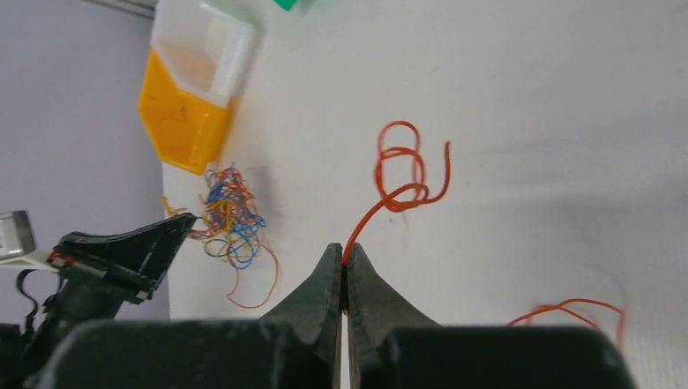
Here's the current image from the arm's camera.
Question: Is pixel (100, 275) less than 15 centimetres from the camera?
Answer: no

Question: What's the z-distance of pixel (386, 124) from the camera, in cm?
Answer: Approximately 36.6 centimetres.

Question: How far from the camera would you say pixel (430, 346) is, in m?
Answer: Roughly 0.031 metres.

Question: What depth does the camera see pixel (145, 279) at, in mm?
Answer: I'd estimate 388 millimetres.

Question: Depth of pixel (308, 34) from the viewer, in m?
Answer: 0.447 metres from the camera.

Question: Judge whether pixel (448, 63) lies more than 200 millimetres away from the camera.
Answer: yes

